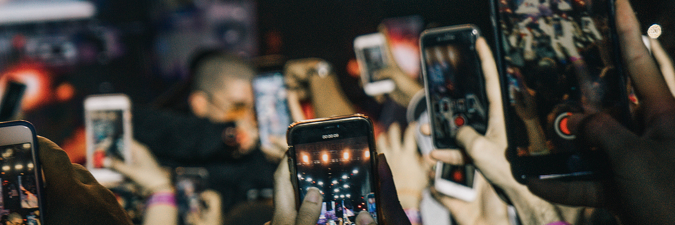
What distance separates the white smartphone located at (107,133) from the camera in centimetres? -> 70.7 cm.
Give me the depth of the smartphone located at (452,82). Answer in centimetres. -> 47.5 cm.
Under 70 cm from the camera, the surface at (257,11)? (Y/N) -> N.
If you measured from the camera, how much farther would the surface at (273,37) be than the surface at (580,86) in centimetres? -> 60.2 cm.
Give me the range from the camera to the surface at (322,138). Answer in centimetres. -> 39.2 cm.
